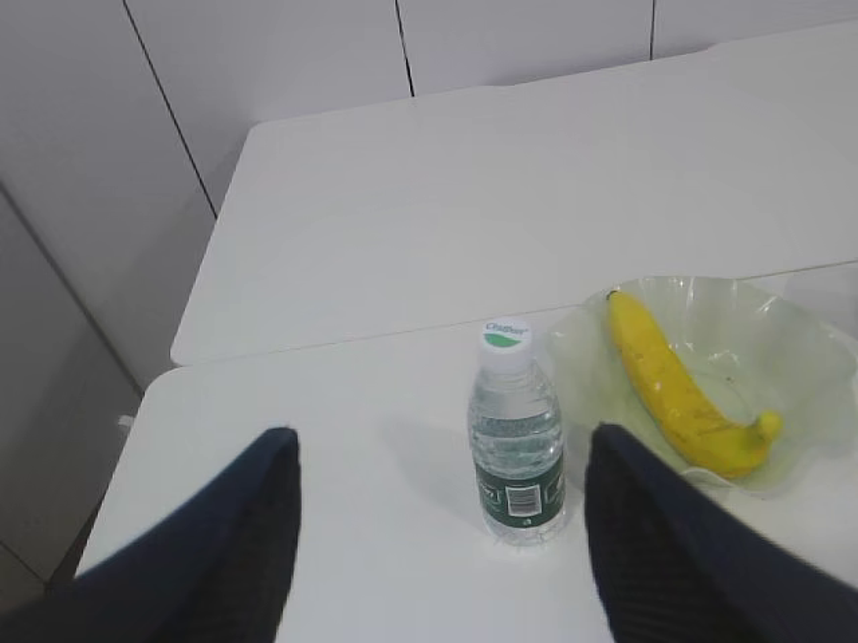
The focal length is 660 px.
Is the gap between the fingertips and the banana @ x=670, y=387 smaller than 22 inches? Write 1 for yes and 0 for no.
1

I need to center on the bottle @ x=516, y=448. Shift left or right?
Right.

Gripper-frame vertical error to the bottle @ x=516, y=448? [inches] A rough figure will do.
6 inches down.

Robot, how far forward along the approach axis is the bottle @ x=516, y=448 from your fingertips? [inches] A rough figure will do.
About 9 inches.

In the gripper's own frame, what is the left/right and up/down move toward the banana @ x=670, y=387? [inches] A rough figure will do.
7 inches to the right, then 7 inches down.

